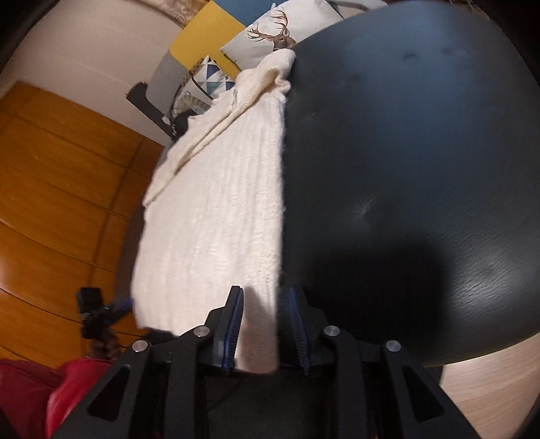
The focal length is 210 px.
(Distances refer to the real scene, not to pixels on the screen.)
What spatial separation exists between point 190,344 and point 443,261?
0.122 metres

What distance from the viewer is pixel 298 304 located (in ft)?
0.319

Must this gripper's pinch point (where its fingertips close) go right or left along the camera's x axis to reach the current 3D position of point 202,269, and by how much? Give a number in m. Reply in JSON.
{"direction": "left", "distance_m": 0.066}

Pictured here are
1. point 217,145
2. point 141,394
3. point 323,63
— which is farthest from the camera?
point 217,145

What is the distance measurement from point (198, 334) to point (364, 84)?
0.793ft

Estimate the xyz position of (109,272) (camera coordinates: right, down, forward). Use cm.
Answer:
(-97.8, 22.4, 103.9)

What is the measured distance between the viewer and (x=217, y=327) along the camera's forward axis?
0.085 metres

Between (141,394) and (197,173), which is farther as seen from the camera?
(197,173)

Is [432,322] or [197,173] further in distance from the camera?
[197,173]

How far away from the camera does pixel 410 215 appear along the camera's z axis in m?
0.096

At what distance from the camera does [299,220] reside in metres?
0.153

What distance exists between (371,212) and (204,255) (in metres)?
0.165

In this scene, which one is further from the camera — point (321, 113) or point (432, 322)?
point (321, 113)

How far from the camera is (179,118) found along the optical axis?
836 millimetres

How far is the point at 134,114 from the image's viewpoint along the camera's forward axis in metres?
1.237

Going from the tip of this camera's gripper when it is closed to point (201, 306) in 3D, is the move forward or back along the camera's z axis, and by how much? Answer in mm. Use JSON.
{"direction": "forward", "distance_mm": 60}

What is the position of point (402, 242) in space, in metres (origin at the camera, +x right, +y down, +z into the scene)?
(0.075, 0.003, 0.096)

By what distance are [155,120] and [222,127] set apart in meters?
1.227

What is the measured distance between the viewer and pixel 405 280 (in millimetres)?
89

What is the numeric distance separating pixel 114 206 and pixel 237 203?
1403mm

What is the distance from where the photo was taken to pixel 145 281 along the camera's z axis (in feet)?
1.128

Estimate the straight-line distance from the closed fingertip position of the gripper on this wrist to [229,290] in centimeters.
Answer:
5.0

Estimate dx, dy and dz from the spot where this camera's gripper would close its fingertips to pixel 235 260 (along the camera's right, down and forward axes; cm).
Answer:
(-2.6, -1.6, 4.6)

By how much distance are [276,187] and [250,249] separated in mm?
56

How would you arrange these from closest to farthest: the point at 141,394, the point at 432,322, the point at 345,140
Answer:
the point at 141,394 → the point at 432,322 → the point at 345,140

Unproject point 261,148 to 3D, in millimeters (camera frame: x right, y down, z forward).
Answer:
(-4, -96, 210)

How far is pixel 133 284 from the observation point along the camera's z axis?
414 mm
